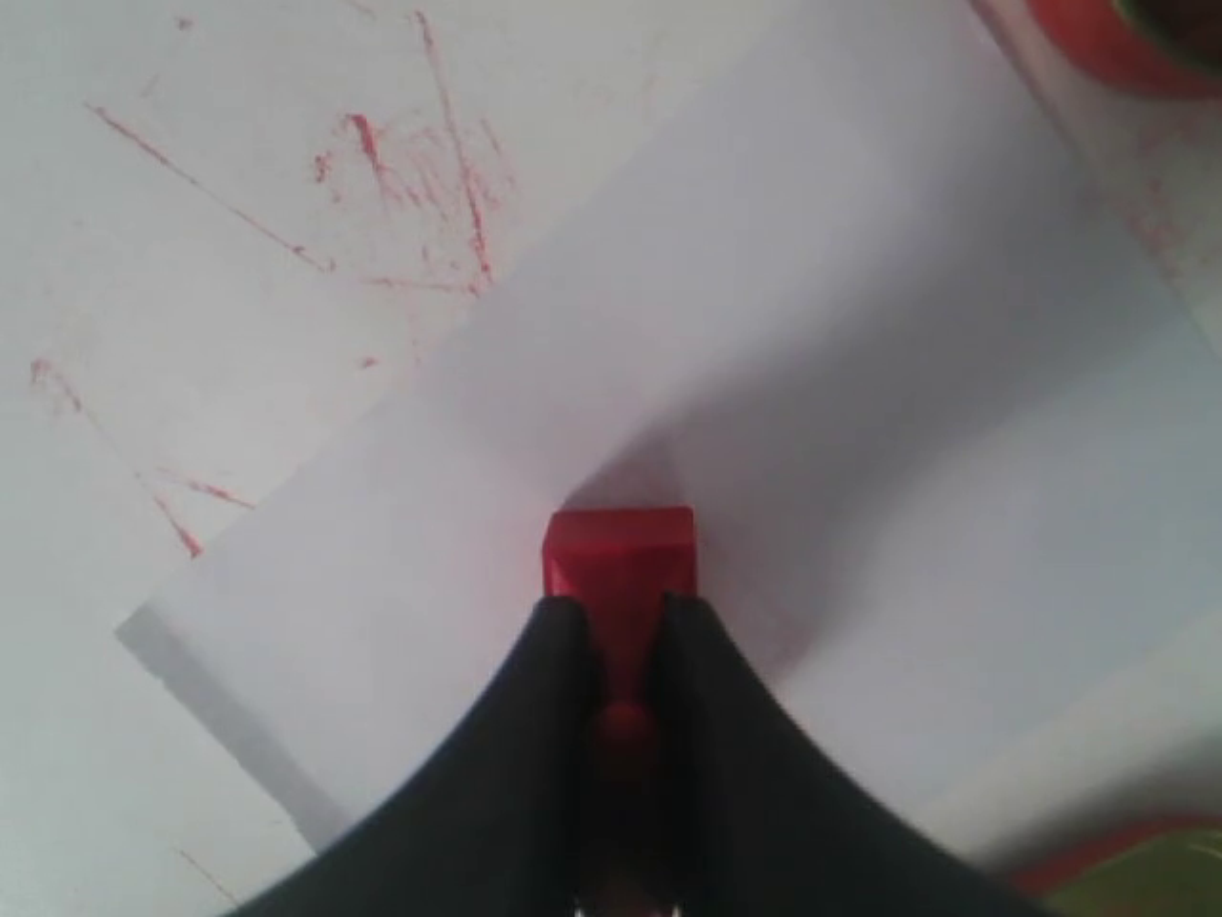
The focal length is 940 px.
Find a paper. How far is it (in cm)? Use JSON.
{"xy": [850, 323], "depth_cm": 13.7}
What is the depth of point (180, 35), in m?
0.130
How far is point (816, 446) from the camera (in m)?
0.140
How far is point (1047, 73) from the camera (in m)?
0.129
